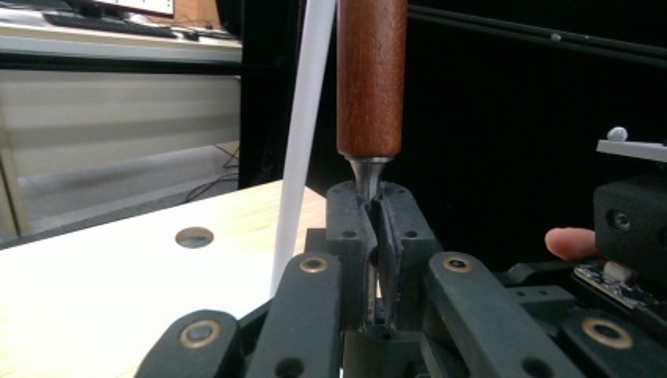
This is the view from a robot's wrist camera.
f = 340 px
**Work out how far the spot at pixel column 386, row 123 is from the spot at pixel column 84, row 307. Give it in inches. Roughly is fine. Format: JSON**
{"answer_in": 15}

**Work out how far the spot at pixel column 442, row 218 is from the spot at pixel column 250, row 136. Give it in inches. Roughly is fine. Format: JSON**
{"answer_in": 32}

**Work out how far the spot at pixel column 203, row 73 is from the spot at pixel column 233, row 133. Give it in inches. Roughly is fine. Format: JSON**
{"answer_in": 26}

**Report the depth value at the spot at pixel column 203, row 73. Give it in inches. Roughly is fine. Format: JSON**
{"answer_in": 45}

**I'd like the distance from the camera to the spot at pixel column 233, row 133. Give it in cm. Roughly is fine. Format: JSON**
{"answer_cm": 179}

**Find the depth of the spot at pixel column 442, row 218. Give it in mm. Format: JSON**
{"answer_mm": 1046}

